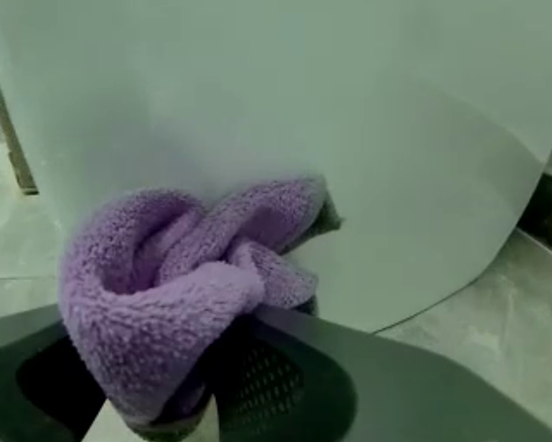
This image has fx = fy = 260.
[request] Verify: the spot at pixel (19, 273) has smaller depth from the camera than the spot at pixel (43, 239).
[A] Yes
[B] No
[reply] [A] Yes
[request] Looking at this photo, what's the depth of the spot at pixel (16, 233)?
[A] 0.256 meters
[B] 0.155 meters
[reply] [A] 0.256 meters
[request] What's the camera's distance to the spot at pixel (28, 254)?
[A] 0.055 meters
[B] 0.114 meters
[C] 0.487 meters
[D] 0.236 meters
[reply] [D] 0.236 meters
[request] whats closer to the camera the spot at pixel (49, 251) or the spot at pixel (9, 204)
[A] the spot at pixel (9, 204)
[B] the spot at pixel (49, 251)
[reply] [B] the spot at pixel (49, 251)
[request] What is the distance between the camera and the spot at pixel (35, 233)?
[A] 0.385 meters
[B] 0.186 meters
[C] 0.267 meters
[D] 0.553 meters
[reply] [C] 0.267 meters
